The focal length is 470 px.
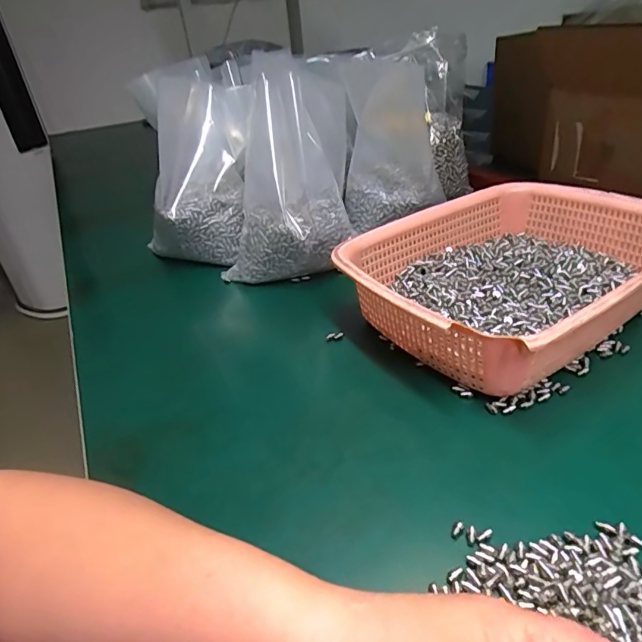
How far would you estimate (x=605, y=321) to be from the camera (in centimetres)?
35.6

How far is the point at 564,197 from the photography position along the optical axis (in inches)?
20.30

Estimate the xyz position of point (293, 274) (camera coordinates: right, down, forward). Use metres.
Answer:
(-0.031, -0.052, 0.529)

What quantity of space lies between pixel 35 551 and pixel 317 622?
0.463 ft

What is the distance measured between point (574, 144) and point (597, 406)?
0.424 metres

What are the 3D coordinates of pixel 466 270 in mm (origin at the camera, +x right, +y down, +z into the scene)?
(145, -50, 467)

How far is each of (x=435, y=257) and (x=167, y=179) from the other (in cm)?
31.7

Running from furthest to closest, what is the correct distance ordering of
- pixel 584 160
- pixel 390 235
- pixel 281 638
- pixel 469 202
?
pixel 584 160
pixel 469 202
pixel 390 235
pixel 281 638

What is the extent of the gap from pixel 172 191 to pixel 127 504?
389 mm

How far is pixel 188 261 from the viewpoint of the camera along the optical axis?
1.980ft

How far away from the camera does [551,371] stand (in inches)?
13.97

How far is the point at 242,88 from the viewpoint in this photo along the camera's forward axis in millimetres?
585

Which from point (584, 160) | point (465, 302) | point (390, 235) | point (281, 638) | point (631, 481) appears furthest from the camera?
point (584, 160)

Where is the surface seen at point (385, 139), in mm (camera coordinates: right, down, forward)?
(81, -229, 595)

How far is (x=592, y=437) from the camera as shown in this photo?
13.05 inches

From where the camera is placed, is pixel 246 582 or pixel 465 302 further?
pixel 465 302

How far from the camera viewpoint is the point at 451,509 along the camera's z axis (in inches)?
11.33

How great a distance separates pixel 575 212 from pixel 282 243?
318 millimetres

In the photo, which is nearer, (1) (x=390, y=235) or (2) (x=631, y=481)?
(2) (x=631, y=481)

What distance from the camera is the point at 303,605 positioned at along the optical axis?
0.592 feet

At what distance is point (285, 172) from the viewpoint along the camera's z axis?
495mm

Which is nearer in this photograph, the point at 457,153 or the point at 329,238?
the point at 329,238

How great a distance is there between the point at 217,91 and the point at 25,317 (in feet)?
7.121
